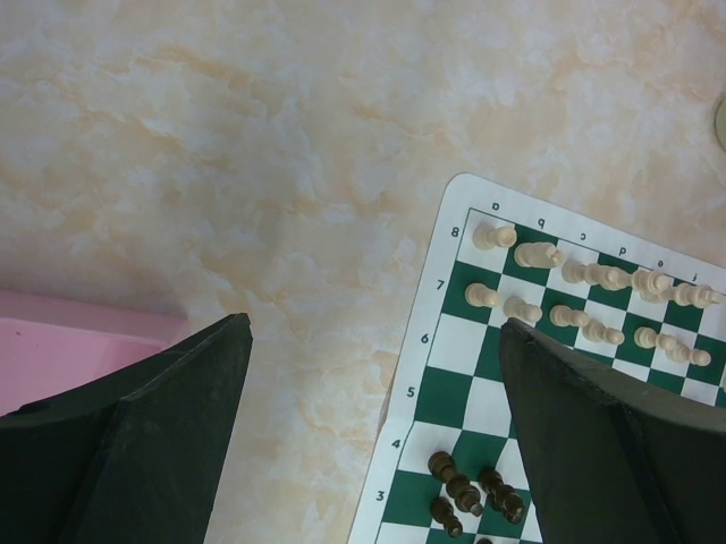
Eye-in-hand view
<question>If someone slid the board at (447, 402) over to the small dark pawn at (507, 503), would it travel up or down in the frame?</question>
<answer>Down</answer>
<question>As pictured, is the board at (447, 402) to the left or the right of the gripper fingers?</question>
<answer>Right</answer>
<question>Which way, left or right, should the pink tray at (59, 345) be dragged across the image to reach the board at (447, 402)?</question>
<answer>Right</answer>
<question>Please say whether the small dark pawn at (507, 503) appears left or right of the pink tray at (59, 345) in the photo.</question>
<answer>Right</answer>
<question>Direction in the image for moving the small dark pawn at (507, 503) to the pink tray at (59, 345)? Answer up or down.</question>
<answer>Up</answer>
